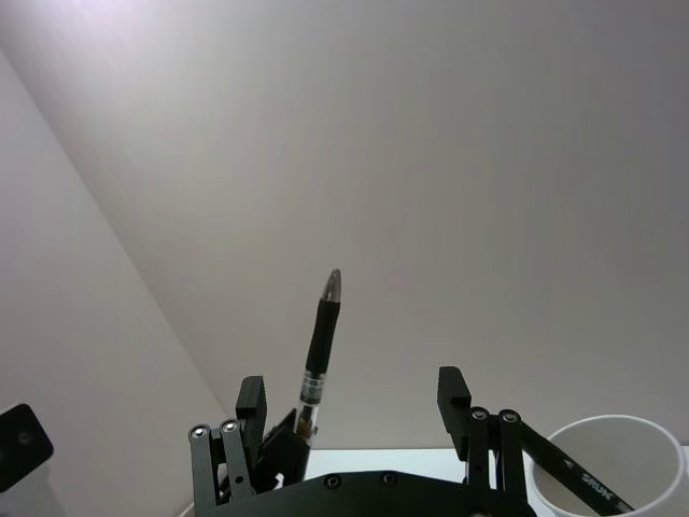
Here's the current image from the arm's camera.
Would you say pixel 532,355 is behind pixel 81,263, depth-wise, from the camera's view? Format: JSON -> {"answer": false}
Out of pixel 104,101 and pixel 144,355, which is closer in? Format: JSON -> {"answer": "pixel 104,101"}
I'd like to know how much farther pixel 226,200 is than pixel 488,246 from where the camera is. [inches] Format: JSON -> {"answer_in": 8}
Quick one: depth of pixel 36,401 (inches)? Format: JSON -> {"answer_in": 26}
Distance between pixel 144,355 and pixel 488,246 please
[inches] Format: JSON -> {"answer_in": 26}
